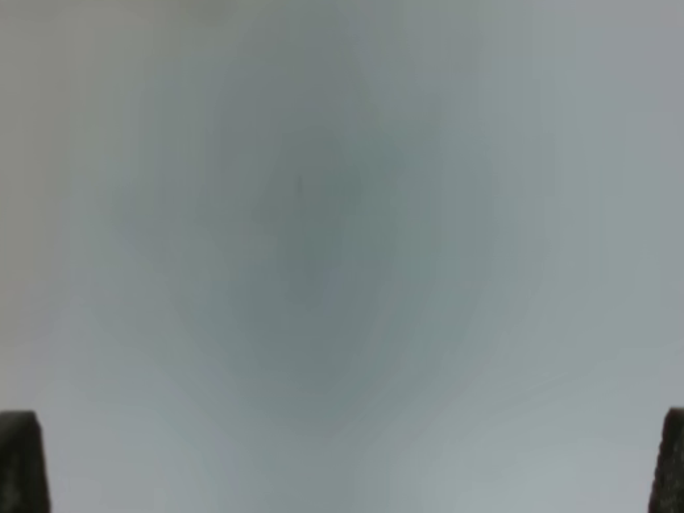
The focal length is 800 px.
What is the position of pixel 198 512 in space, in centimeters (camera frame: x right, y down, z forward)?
(-7.2, 12.8, 40.3)

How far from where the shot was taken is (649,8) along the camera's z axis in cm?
41.7

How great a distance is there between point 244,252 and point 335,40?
0.385 ft

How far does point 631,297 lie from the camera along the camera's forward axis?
1.355ft

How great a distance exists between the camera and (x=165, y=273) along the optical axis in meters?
0.404

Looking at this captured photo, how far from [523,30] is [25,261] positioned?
0.277 m

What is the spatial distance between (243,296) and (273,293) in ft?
0.050

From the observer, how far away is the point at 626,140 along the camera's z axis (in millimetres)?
414

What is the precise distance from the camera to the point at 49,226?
0.402 m

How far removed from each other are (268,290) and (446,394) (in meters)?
0.105

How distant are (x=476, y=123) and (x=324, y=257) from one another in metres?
0.103

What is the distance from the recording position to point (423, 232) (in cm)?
40.9

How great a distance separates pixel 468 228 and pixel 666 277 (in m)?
0.103

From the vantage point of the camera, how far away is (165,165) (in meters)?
0.404

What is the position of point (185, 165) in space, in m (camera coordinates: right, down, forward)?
(-0.079, -0.046, 0.405)

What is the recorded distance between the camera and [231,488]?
403 mm

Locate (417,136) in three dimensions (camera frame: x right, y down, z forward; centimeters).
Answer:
(3.8, -6.1, 41.0)

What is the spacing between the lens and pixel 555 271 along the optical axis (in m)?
0.411
